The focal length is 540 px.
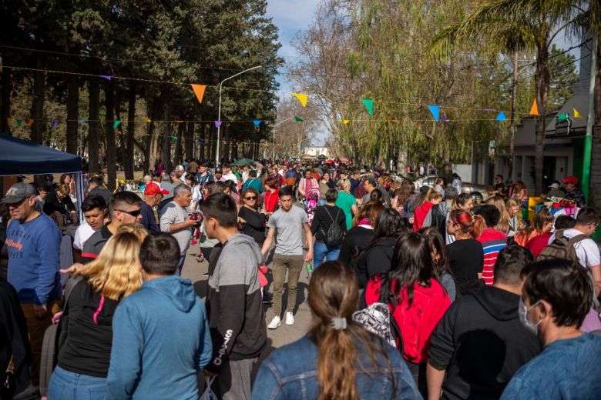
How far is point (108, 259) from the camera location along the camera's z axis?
10.1 feet

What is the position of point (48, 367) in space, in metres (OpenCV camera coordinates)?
(-1.49, 0.99, 3.18)

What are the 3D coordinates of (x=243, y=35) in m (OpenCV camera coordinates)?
(-4.51, -13.11, 42.97)

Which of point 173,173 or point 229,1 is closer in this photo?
point 173,173

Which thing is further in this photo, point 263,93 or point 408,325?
point 263,93

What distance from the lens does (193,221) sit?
20.7ft

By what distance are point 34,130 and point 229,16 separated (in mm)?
19413

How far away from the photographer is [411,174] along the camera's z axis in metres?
37.7

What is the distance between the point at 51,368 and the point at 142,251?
100cm

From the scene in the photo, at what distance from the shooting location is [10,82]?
25.5 m

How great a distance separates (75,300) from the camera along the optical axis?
3049mm

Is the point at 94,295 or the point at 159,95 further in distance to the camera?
the point at 159,95

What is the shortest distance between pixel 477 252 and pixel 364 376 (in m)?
3.14

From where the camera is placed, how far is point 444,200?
26.9 ft

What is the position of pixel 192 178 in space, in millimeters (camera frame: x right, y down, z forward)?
(-2783, -545, 13859)

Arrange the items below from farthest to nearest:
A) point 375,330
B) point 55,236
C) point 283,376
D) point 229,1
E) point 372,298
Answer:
point 229,1
point 55,236
point 372,298
point 375,330
point 283,376

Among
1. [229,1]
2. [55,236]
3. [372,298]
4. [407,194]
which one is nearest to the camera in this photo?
[372,298]

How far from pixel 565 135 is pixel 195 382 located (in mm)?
24300

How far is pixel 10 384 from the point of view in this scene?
310 centimetres

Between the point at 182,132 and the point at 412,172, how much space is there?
64.7ft

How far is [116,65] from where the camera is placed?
950 inches

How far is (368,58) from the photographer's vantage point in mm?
26703

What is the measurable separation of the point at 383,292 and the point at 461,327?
68cm
